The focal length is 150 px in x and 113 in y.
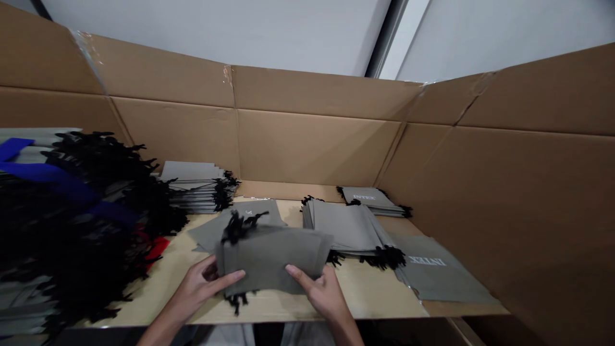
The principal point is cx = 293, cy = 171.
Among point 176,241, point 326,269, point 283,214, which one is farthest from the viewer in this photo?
point 283,214

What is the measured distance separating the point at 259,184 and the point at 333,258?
0.51 meters

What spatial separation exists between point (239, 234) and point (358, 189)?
0.63m

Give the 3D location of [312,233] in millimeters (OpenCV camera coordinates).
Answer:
(34, 151, 276)

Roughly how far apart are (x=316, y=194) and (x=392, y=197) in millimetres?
340

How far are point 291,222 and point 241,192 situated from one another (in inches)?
11.42

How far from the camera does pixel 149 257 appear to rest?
0.35 meters

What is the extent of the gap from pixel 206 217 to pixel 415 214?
2.436 feet

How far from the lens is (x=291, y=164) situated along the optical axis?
29.42 inches

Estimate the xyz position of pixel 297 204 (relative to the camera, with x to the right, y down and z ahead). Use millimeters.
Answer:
(15, 181, 629)

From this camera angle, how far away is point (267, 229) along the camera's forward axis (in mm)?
273

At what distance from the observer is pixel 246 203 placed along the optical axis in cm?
59.6

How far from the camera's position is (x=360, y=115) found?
24.82 inches

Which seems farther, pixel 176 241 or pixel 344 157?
pixel 344 157

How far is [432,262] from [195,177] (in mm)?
819

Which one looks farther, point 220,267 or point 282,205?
point 282,205

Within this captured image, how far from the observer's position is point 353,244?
0.36 metres

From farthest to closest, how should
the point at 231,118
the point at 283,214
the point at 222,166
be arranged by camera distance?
the point at 222,166 > the point at 231,118 > the point at 283,214

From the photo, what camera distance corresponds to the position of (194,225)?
0.47 m

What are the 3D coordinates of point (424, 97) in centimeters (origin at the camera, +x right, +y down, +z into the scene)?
(48.4, -36.4, 56.1)

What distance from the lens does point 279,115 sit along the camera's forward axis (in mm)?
642

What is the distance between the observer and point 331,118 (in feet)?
2.12
